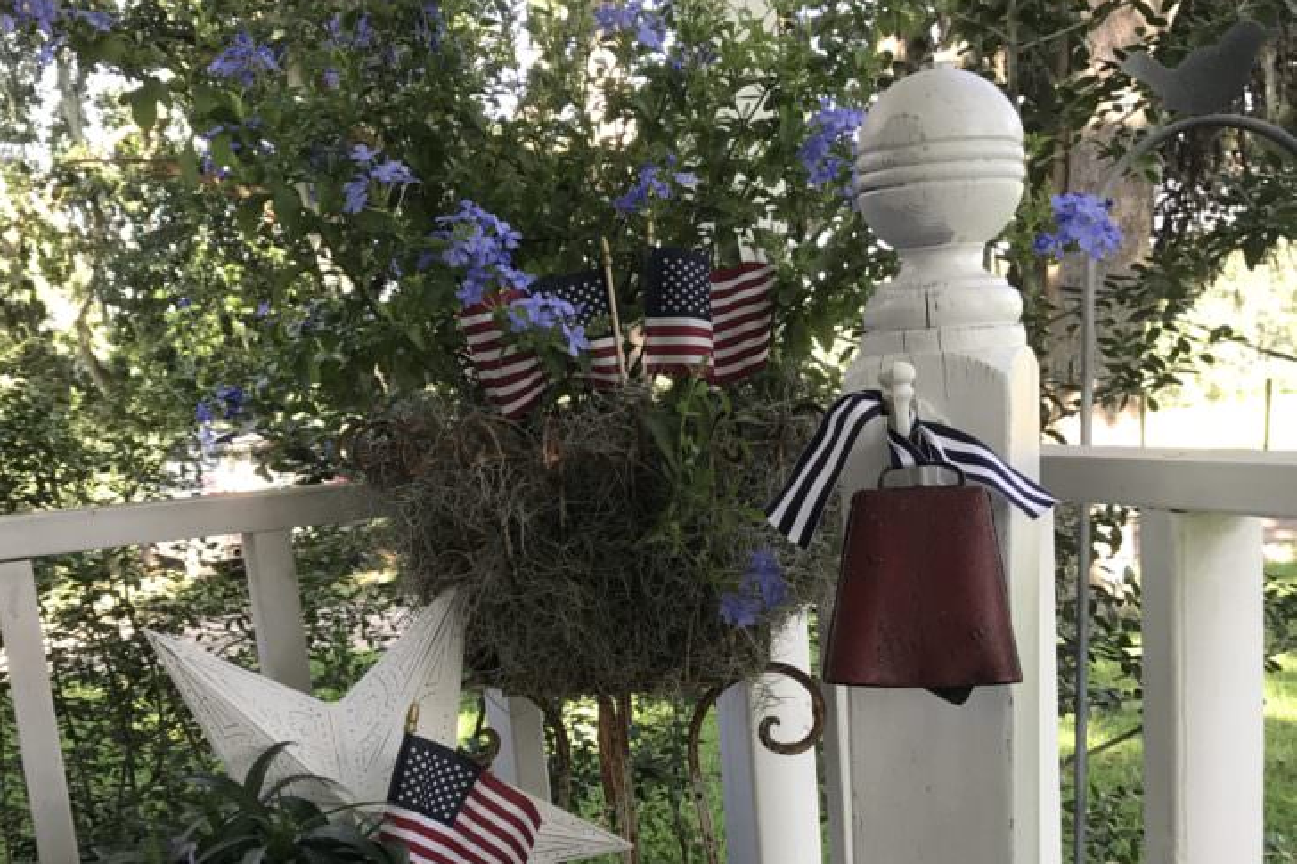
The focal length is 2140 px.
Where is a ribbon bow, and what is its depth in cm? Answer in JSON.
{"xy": [905, 455], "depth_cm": 137.9}
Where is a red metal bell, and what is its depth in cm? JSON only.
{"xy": [921, 590], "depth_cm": 132.1}
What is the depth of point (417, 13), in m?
1.70
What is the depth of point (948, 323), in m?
1.42
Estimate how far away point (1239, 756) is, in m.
1.55
